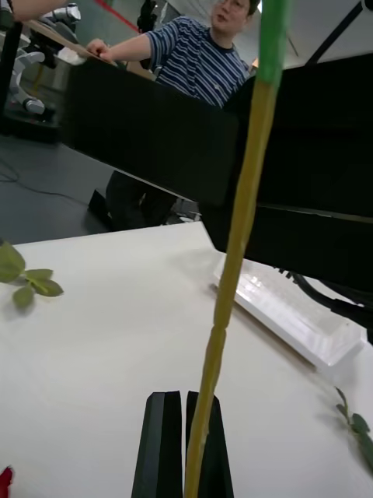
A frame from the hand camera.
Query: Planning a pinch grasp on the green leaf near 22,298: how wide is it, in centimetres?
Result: 3 centimetres or so.
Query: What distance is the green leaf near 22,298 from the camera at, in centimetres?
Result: About 42 centimetres from the camera.
